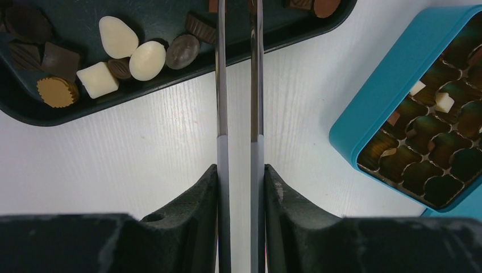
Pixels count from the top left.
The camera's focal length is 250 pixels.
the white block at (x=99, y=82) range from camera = 22 cm.
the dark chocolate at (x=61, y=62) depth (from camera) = 21 cm.
